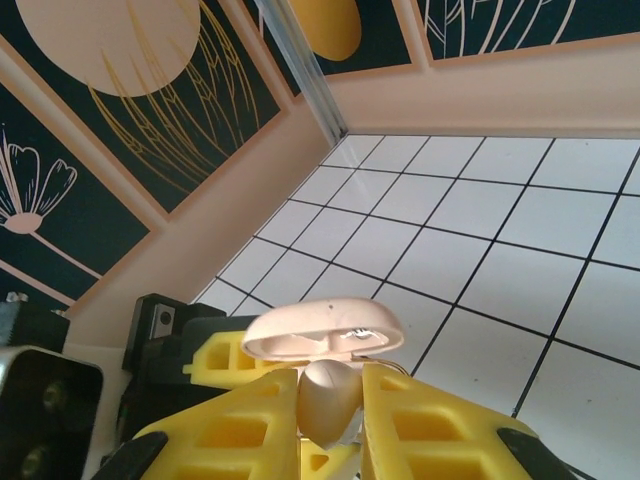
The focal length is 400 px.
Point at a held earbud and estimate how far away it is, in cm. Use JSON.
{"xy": [328, 409], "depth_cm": 8.1}
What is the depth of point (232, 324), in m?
0.15
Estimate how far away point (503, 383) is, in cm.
35.9
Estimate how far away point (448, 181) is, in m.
0.59
